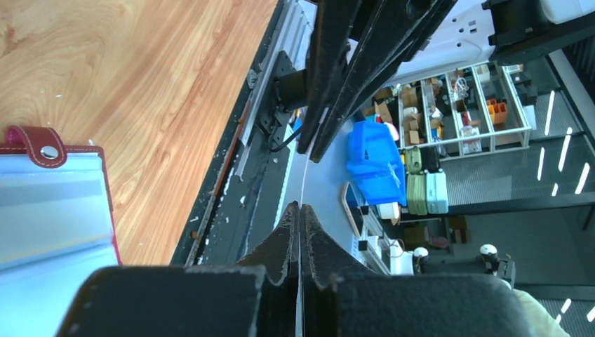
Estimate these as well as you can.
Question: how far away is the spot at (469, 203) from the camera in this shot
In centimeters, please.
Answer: 411.9 centimeters

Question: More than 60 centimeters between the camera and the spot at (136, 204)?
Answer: No

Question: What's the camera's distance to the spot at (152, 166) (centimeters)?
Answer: 30.5 centimeters

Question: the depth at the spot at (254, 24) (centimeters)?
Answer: 52.3 centimeters

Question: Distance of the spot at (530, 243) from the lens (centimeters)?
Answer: 362.8 centimeters

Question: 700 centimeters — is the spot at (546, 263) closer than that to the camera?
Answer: Yes

